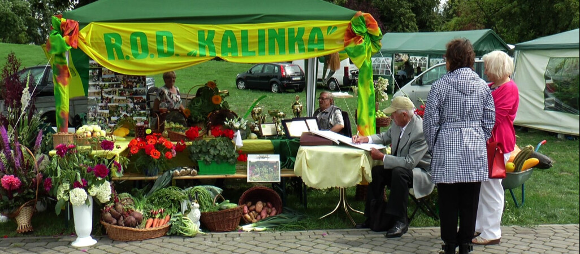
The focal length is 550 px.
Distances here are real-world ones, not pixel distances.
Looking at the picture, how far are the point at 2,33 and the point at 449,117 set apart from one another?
4206cm

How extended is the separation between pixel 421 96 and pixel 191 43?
11412mm

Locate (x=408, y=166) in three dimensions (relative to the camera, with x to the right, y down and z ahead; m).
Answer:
(1.09, 0.37, 5.11)

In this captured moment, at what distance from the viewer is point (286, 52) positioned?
5914 millimetres

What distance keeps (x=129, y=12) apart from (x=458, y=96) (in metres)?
3.57

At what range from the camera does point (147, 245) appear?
16.2ft

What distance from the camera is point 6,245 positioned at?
496 centimetres

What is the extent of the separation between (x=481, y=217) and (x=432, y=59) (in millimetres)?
16401

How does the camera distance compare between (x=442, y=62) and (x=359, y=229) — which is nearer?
(x=359, y=229)

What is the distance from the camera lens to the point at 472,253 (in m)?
4.71

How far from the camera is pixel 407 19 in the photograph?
34.0 metres

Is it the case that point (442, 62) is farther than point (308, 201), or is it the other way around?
point (442, 62)

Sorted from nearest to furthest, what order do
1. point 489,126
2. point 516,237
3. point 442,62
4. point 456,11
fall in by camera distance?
point 489,126, point 516,237, point 442,62, point 456,11

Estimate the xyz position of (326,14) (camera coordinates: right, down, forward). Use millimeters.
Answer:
(390, -1205, 5918)

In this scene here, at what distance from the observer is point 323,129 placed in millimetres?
6703

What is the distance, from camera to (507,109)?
15.5 feet

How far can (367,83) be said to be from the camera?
5.95m

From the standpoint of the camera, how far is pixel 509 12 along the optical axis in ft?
67.9

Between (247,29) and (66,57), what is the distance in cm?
187

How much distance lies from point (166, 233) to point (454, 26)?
2931cm

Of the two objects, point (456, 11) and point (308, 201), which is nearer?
point (308, 201)

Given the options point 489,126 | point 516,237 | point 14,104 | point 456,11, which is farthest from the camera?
point 456,11

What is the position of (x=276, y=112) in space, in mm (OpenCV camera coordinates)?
(-165, -180, 6895)
